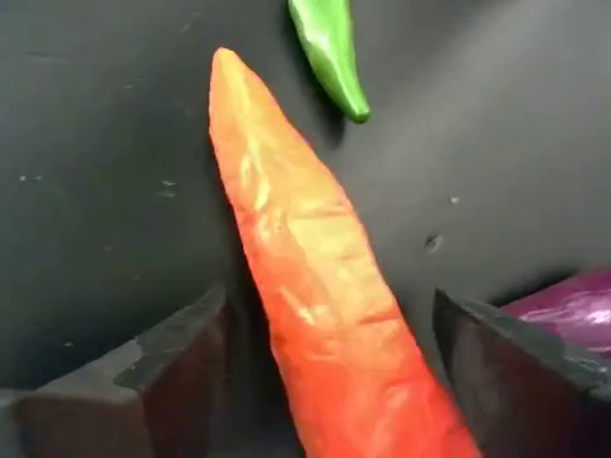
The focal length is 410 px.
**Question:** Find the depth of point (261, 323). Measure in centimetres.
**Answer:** Approx. 10.4 cm.

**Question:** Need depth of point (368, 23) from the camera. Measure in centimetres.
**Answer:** Approx. 12.1 cm.

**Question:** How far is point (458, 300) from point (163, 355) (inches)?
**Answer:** Approx. 2.6 in.

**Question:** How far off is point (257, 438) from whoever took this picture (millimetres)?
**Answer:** Approx. 100 mm.

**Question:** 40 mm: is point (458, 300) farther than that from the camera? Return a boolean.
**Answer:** True

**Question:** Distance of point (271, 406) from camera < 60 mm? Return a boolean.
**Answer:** False

